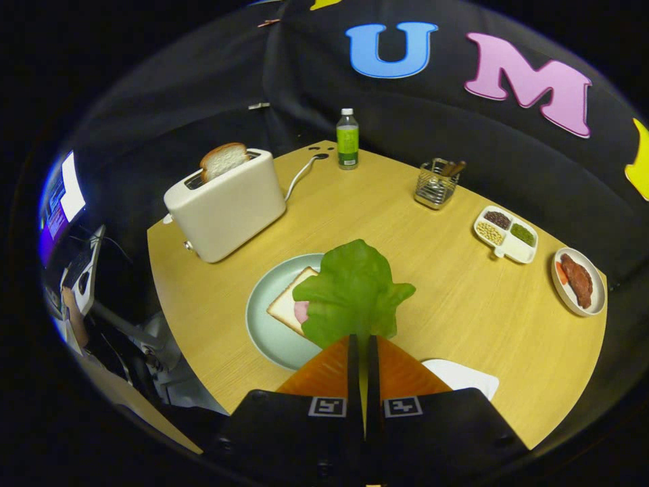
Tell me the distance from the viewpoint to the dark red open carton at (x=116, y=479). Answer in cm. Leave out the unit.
no dark red open carton in view

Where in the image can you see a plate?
(x=264, y=322)

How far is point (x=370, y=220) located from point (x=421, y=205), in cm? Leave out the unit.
13.3

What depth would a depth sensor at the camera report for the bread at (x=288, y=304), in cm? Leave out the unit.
28.7

